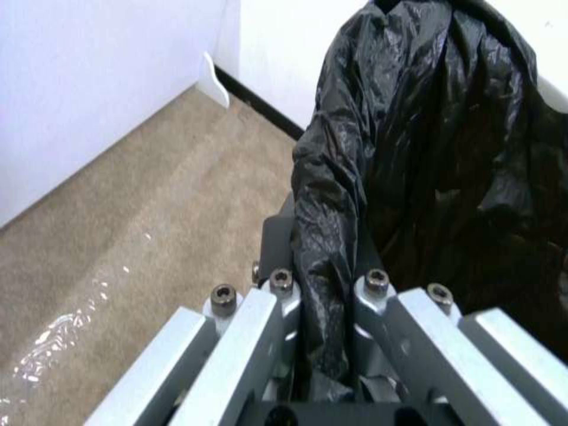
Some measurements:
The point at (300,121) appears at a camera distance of 118 cm.
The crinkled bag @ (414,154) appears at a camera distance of 17 cm.
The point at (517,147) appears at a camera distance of 17 cm.
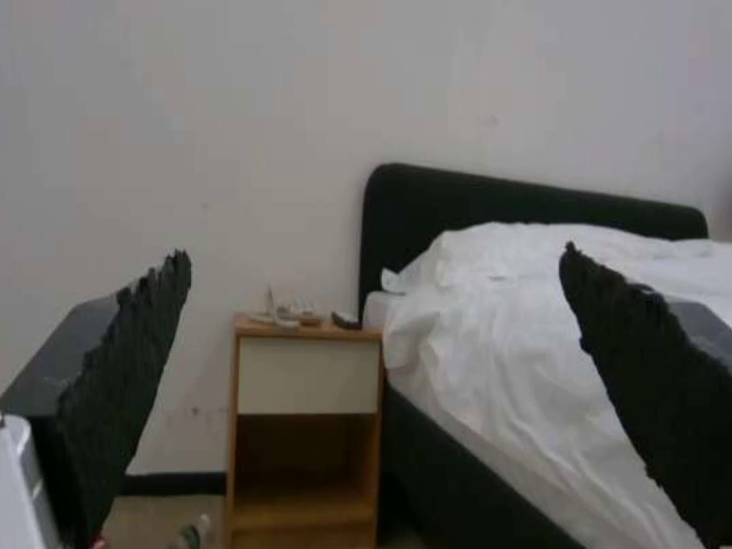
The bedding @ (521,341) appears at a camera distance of 70 cm.
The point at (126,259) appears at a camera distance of 130 cm.
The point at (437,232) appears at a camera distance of 156 cm.
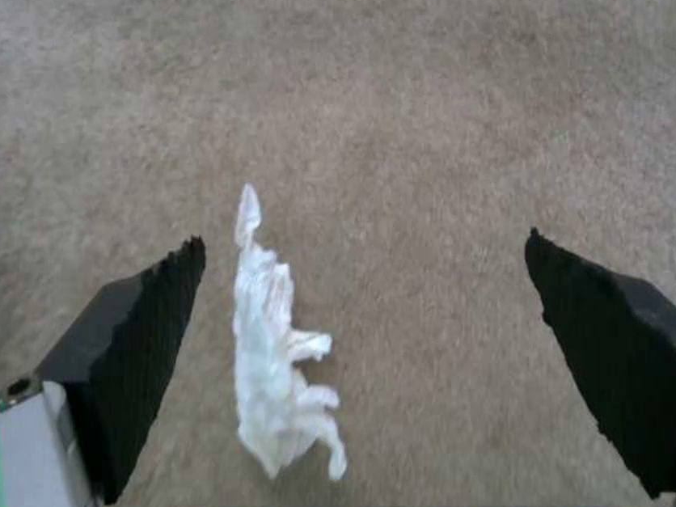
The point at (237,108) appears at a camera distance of 27 cm.
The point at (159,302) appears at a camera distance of 10 cm.
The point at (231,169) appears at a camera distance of 25 cm.
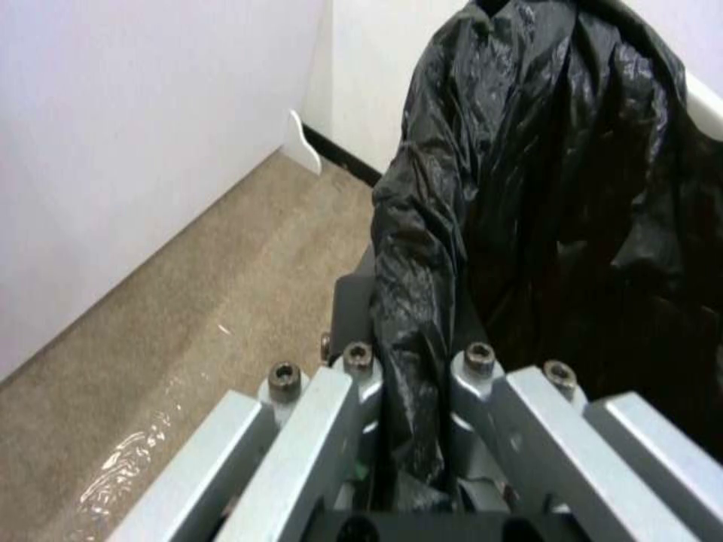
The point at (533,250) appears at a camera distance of 20 cm.
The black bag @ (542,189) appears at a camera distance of 19 cm.
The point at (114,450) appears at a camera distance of 48 cm.
